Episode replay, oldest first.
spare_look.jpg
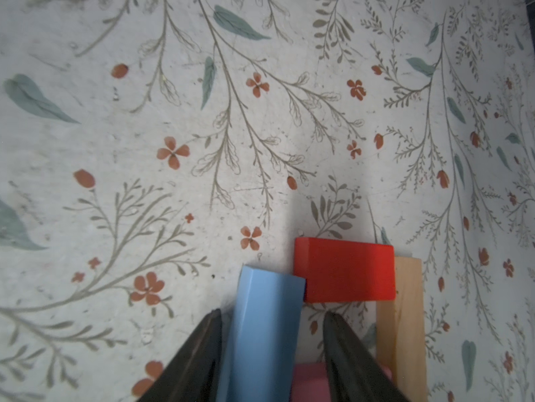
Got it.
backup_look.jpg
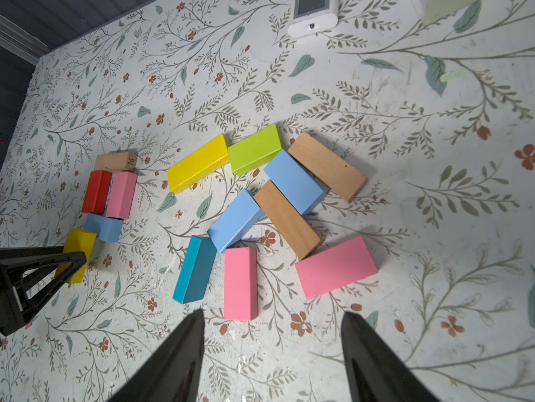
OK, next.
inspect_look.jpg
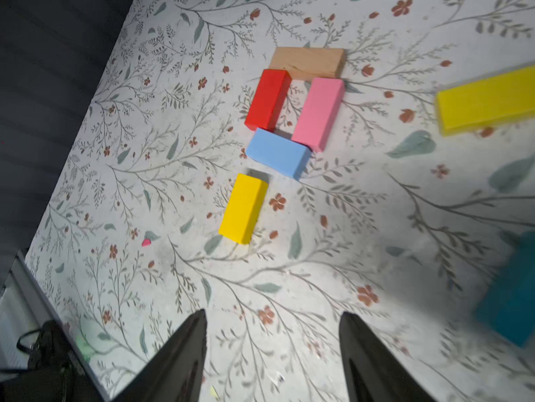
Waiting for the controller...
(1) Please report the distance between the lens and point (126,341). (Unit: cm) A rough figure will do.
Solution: Along the camera's viewing axis, point (126,341) is 28 cm out.
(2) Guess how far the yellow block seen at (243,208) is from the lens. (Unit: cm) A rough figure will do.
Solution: From where the picture was taken, the yellow block seen at (243,208) is about 22 cm away.
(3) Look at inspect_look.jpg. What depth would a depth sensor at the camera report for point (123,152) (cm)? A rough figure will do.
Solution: The distance from the camera to point (123,152) comes out to 36 cm.
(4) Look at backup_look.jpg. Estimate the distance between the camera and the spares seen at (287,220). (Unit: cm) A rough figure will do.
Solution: The depth of the spares seen at (287,220) is 21 cm.
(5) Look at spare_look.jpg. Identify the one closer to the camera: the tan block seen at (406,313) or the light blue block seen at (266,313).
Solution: Measured from the camera, the closer of the tan block seen at (406,313) and the light blue block seen at (266,313) is the light blue block.
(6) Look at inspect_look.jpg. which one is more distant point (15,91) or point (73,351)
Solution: When point (15,91) and point (73,351) are compared by camera distance, the farther is point (15,91).
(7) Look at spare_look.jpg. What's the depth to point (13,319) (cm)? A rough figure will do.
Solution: Point (13,319) sits 8 cm from the camera.
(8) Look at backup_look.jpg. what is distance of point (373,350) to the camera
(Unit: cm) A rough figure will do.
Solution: The depth of point (373,350) is 7 cm.
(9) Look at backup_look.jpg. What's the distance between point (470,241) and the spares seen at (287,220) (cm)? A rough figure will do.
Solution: In the real scene, point (470,241) and the spares seen at (287,220) are separated by 14 cm, point to point.
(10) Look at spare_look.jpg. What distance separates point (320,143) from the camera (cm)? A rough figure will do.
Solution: Seen from the camera, point (320,143) lies at a depth of 14 cm.
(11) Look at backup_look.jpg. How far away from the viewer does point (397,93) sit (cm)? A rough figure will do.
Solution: From the lens, point (397,93) is about 20 cm away.
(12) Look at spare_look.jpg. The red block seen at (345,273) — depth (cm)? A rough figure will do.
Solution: The red block seen at (345,273) lies at roughly 12 cm from the camera.
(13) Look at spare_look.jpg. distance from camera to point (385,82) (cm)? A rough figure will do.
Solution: Looking through the camera, point (385,82) is about 18 cm away.
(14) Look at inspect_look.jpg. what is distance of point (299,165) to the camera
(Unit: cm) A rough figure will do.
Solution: Point (299,165) sits 20 cm from the camera.
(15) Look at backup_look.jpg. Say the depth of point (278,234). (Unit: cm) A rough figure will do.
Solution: By my estimate, point (278,234) is 22 cm from the camera.
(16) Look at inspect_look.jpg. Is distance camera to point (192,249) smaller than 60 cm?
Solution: Yes.
